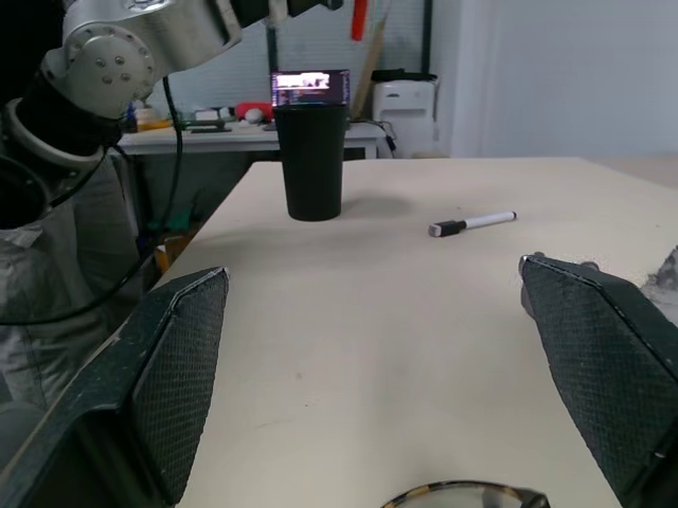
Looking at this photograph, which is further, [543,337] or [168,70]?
[168,70]

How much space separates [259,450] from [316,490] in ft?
0.10

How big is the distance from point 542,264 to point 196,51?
269mm

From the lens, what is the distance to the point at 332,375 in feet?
0.70

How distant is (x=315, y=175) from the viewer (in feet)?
1.36

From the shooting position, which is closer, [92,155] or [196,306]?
[196,306]

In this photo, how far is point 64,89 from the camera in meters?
0.27

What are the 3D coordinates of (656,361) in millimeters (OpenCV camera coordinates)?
(48, 16, 61)

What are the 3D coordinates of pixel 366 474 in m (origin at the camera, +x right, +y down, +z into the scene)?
(0.013, 0.085, 0.159)

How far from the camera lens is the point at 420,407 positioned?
19.0 cm

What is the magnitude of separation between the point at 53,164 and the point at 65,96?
0.165ft

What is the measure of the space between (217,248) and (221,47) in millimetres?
167

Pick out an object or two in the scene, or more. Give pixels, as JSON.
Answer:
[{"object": "cup", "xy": [309, 159]}]

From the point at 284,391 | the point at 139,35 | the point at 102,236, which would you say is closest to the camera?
the point at 284,391

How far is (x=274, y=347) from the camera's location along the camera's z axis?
23.6 centimetres

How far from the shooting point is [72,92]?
0.27 meters

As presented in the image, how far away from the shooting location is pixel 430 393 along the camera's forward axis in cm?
19.8

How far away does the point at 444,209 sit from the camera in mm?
464
